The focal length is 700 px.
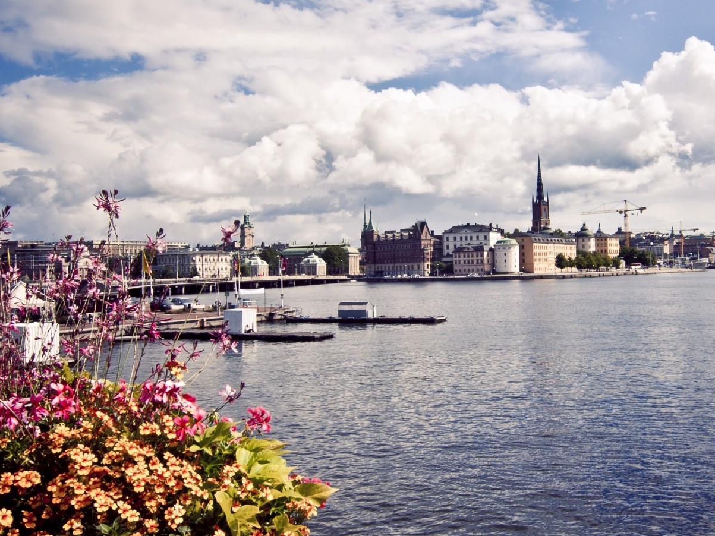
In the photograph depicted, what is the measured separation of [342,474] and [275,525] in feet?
39.0

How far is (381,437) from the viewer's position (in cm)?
2152

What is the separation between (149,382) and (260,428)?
1249 mm

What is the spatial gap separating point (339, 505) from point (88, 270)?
8.82 metres

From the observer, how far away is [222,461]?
6.64 metres

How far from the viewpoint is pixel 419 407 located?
25.7 meters

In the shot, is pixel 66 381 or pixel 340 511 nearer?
pixel 66 381

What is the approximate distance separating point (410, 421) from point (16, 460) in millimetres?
18039

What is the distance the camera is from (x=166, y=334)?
55.5 metres

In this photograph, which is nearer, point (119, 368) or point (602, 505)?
point (119, 368)

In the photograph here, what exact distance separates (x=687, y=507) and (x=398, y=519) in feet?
20.5

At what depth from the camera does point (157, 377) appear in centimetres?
789

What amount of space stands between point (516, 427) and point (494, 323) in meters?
43.0

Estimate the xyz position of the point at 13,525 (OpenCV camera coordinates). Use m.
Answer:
(-2.84, 2.13, 6.11)

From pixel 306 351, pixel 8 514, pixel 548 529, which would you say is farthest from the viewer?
pixel 306 351

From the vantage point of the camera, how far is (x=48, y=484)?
5948 mm

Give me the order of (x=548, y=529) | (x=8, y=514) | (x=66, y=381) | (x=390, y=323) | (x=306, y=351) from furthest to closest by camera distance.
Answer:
(x=390, y=323), (x=306, y=351), (x=548, y=529), (x=66, y=381), (x=8, y=514)

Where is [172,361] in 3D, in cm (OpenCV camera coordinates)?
(-183, 93, 716)

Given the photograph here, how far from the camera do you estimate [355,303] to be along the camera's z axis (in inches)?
2918

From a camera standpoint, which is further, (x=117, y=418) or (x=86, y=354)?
(x=86, y=354)

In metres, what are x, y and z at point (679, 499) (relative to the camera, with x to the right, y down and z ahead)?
(7.16, 5.15, 15.42)

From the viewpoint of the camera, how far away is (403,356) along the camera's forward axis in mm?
41725

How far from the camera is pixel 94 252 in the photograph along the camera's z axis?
1032 cm
